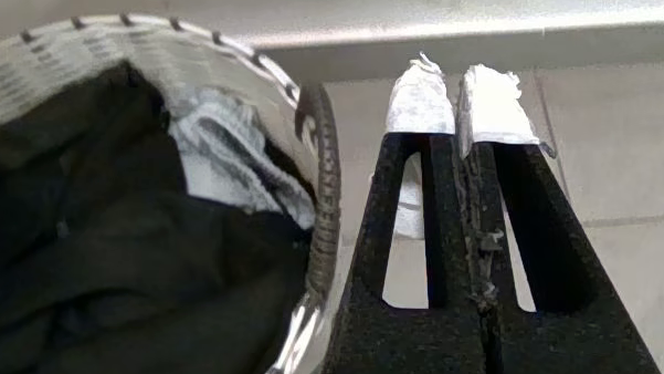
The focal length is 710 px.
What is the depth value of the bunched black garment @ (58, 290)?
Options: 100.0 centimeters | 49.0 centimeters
49.0 centimeters
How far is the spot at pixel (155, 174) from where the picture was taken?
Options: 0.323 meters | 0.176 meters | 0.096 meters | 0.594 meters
0.594 meters
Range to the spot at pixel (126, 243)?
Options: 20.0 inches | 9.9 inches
20.0 inches
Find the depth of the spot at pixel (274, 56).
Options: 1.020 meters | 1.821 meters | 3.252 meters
1.020 meters
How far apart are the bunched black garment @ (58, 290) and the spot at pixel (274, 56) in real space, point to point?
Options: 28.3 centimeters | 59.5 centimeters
59.5 centimeters
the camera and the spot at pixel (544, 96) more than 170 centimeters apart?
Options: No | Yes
No
